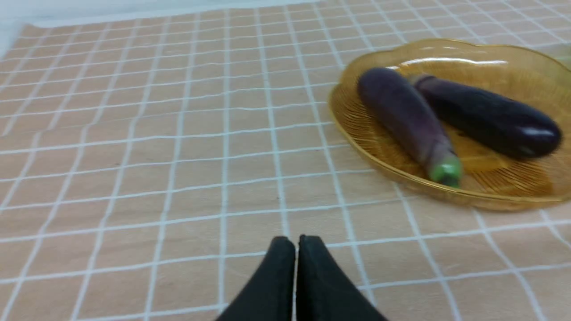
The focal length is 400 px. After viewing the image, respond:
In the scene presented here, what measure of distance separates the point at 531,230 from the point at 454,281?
0.078 m

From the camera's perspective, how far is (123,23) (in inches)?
25.88

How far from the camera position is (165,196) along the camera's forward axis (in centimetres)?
34.4

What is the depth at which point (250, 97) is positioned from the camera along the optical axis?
18.19 inches

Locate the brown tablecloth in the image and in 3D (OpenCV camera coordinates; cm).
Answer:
(155, 147), at (-13.0, -1.8, 39.8)

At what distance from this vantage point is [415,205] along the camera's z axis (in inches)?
12.61

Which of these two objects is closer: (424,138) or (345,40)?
(424,138)

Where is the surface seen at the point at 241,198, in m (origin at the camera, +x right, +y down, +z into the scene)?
(-0.038, 0.027, 0.338)

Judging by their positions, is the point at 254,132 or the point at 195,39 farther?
the point at 195,39

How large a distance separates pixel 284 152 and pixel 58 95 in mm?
304

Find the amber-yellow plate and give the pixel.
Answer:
(513, 195)

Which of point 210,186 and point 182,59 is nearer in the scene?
point 210,186

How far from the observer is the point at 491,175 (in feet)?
1.109

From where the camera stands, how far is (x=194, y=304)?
0.869 feet

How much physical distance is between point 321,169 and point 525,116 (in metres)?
0.170

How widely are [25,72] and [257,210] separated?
426 mm

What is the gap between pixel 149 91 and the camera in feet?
1.594

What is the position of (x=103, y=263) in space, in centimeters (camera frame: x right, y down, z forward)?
(-13.3, 7.1, 29.4)

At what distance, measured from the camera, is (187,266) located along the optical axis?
0.288 m
